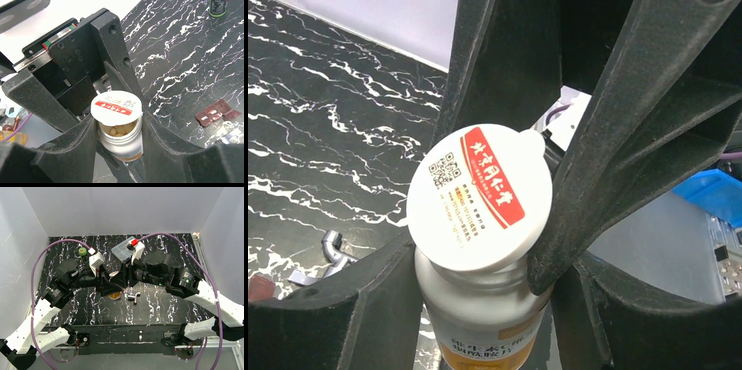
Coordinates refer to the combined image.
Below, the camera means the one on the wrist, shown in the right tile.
### How far is the white pill bottle seen at 483,312 from my fingertips?
Approx. 5.3cm

